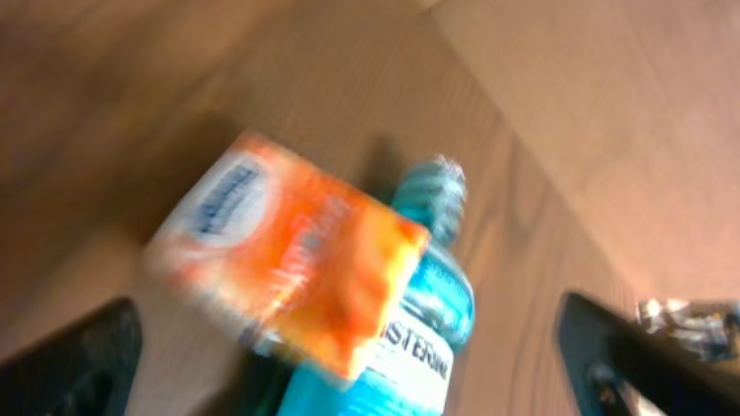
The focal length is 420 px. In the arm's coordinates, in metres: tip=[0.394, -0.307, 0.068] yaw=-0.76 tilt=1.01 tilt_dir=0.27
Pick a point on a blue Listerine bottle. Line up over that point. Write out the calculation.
Blue Listerine bottle: pixel (418, 330)
Where the gripper would land: (207, 338)
Offset right in the image ≈ 0.069 m
Offset up in the image ≈ 0.005 m
Image right, in the arm's axes = (cos(yaw), sin(yaw)) = (cos(-0.76), sin(-0.76)) = (0.725, -0.689)
Image up, in the arm's axes = (-sin(yaw), cos(yaw)) = (0.689, 0.725)
Move = offset right × image right + offset up × image up = 0.069 × (0.725, -0.689) + 0.005 × (0.689, 0.725) = (0.053, -0.044) m
New position = tip + move = (0.394, -0.307) + (0.053, -0.044) = (0.447, -0.351) m
Distance to move = √(0.053² + (-0.044)²) = 0.069 m
Lined up to begin with (within 0.02 m)? 0.069 ≥ 0.02, so no
